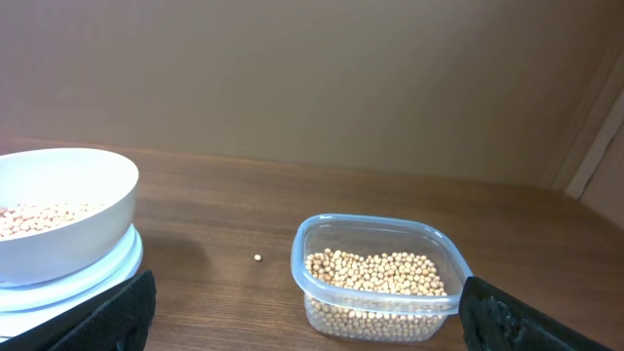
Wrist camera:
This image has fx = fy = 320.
depth at the surface at (213, 233) (mm) ... 408
depth at the surface at (505, 164) (mm) ... 635
depth at the surface at (80, 307) (mm) ... 69
depth at the surface at (395, 145) (mm) ... 620
